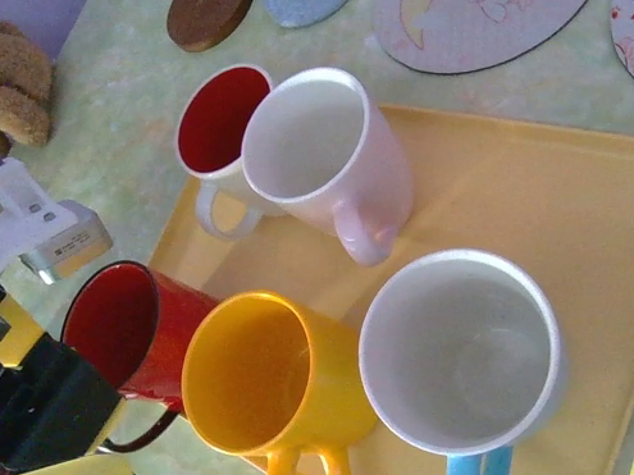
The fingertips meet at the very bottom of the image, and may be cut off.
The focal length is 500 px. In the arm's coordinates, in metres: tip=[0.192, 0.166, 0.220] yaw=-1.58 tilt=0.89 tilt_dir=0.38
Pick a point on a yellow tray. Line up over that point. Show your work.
Yellow tray: pixel (594, 211)
Spot straight below the gripper: (547, 464)
Error right in the image ≈ 0.048 m
Error up in the image ≈ 0.137 m
Image right, in the arm's axes = (cos(yaw), sin(yaw)) = (cos(-1.58), sin(-1.58)) = (-0.009, -1.000)
Image up, in the arm's axes = (-sin(yaw), cos(yaw)) = (1.000, -0.009)
Move = error right · image right + error up · image up = 0.048 · (-0.009, -1.000) + 0.137 · (1.000, -0.009) = (0.137, -0.049) m
Goal = tip + move = (0.192, 0.166) + (0.137, -0.049) = (0.329, 0.117) m
Distance to move = √(0.137² + (-0.049)²) = 0.145 m
Lined up to begin with (within 0.02 m)? 0.145 ≥ 0.02, so no
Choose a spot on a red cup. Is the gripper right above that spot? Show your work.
Red cup: pixel (131, 322)
Spot straight below the gripper: (547, 464)
Error right in the image ≈ -0.254 m
Error up in the image ≈ 0.099 m
Image right, in the arm's axes = (cos(yaw), sin(yaw)) = (cos(-1.58), sin(-1.58)) = (-0.009, -1.000)
Image up, in the arm's axes = (-sin(yaw), cos(yaw)) = (1.000, -0.009)
Move = error right · image right + error up · image up = -0.254 · (-0.009, -1.000) + 0.099 · (1.000, -0.009) = (0.101, 0.253) m
Goal = tip + move = (0.192, 0.166) + (0.101, 0.253) = (0.293, 0.419) m
Distance to move = √(0.101² + 0.253²) = 0.272 m
Lined up (within 0.02 m)? 0.272 ≥ 0.02, so no
